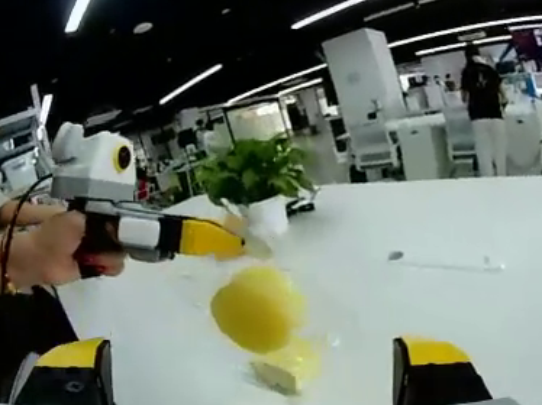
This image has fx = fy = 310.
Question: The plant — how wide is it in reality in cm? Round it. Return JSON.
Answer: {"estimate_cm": 19}

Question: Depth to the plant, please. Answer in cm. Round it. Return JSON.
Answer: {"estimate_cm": 89}

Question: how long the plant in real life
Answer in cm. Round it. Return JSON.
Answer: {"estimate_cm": 33}

